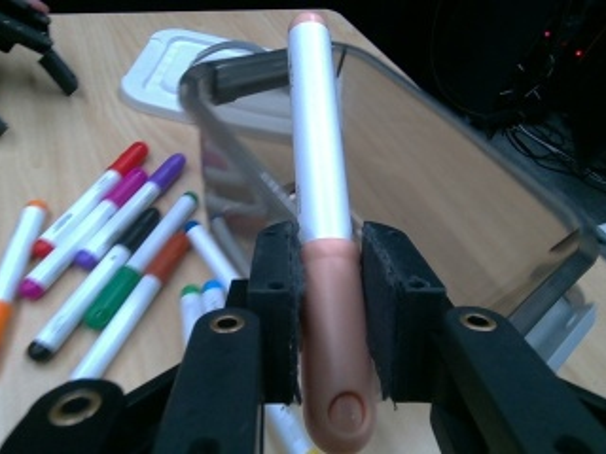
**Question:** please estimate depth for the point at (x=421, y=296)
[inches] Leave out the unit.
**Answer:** 2.8

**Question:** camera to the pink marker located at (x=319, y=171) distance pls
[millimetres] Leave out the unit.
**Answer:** 113

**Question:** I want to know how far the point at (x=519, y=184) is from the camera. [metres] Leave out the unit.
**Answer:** 0.272

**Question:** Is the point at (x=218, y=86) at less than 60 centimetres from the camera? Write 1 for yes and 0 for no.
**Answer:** 1

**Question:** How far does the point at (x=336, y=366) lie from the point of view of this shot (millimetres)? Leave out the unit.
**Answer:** 85

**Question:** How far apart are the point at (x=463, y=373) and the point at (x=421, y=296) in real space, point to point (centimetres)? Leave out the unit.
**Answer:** 1.5

